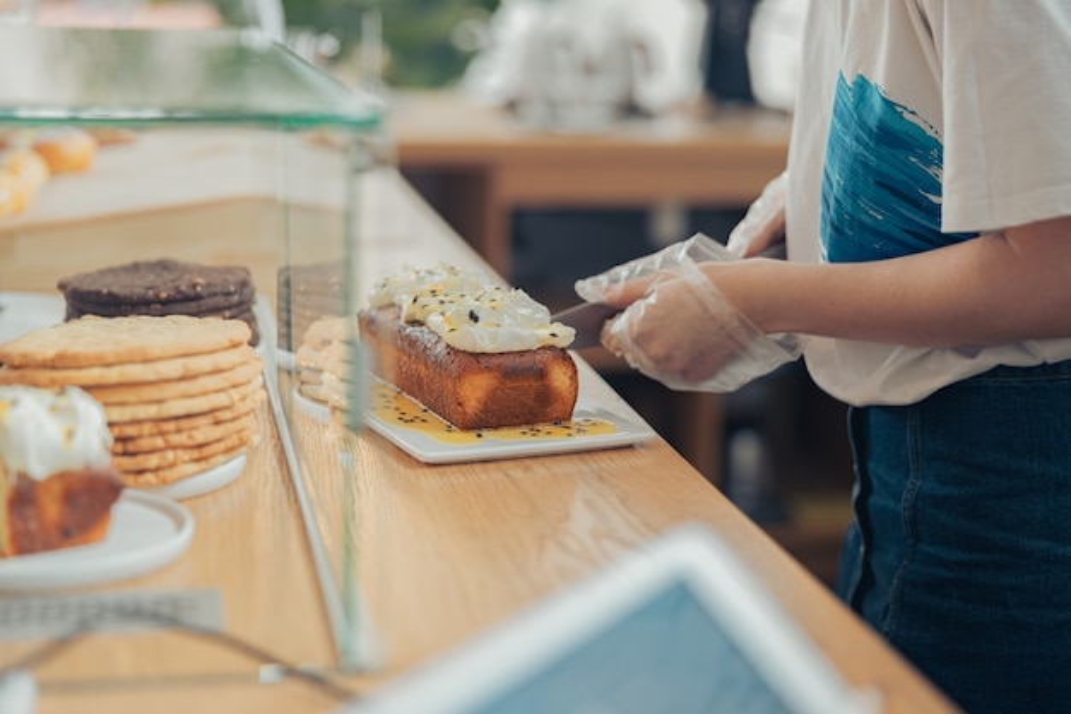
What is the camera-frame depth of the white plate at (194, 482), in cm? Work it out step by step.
Edges: (155, 492), (246, 454)
True size parallel to the image plane: about 7.5 cm
Apparent size = sqrt((246 - 155)^2 + (492 - 454)^2) = 99 px
Focal length: about 1460 px
Distance from the camera = focal length * true size / apparent size = 1460 * 7.5 / 99 = 110.6 cm
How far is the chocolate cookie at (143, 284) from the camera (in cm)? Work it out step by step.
Edges: (60, 290), (250, 272)
True size parallel to the image plane: about 16.8 cm
Apparent size = sqrt((250 - 60)^2 + (290 - 272)^2) = 191 px
Distance from the camera = focal length * true size / apparent size = 1460 * 16.8 / 191 = 128.4 cm
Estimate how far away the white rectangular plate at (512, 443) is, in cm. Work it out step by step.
Edges: (369, 409), (654, 436)
True size parallel to the image plane: about 24.6 cm
Apparent size = sqrt((654 - 369)^2 + (436 - 409)^2) = 286 px
Distance from the camera = focal length * true size / apparent size = 1460 * 24.6 / 286 = 125.6 cm
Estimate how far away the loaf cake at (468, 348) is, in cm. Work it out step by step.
Edges: (376, 284), (572, 415)
True size parallel to the image plane: about 21.4 cm
Apparent size = sqrt((572 - 376)^2 + (415 - 284)^2) = 236 px
Distance from the camera = focal length * true size / apparent size = 1460 * 21.4 / 236 = 132.4 cm
